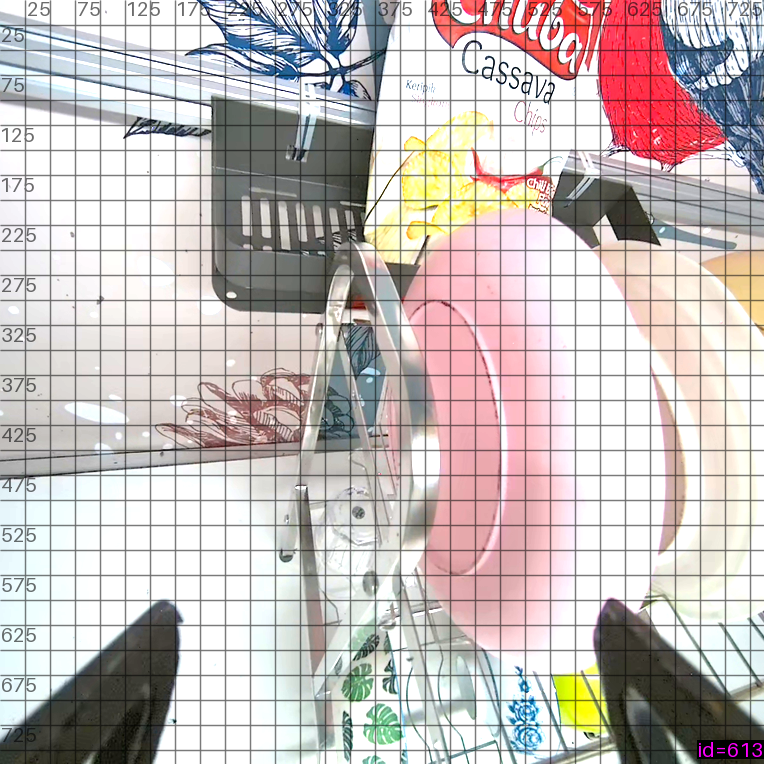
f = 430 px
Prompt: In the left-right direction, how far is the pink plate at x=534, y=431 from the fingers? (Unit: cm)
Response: The left-right offset of the pink plate at x=534, y=431 with respect to the end effector is 5.1 cm to the right.

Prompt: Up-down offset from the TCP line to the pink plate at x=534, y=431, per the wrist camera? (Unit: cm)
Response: In the end effector frame, the vertical misalignment between the approach axis and the pink plate at x=534, y=431 is 0.8 cm up.

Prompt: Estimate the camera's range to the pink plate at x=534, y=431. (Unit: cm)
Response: In this image, the depth of the pink plate at x=534, y=431 is roughly 14.2 cm.

